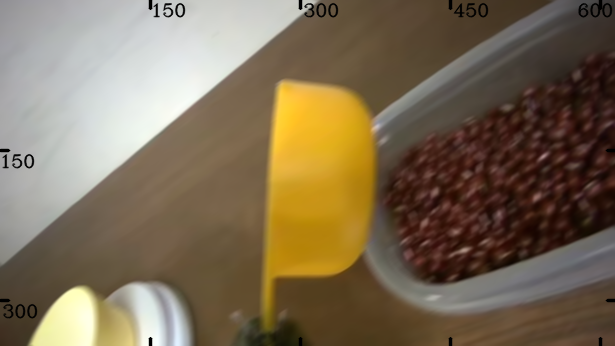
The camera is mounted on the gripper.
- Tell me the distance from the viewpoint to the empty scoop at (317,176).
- 10.0cm.
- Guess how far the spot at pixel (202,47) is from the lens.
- 50.5cm.
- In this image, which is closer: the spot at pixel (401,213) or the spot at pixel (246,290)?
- The spot at pixel (401,213).
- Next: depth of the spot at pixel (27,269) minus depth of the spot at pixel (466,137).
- 43.8cm.
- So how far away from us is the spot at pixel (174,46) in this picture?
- 49.7cm.
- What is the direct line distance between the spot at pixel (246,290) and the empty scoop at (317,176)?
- 26.4cm.
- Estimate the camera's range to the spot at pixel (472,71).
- 21.9cm.
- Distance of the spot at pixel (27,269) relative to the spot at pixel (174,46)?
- 48.7cm.
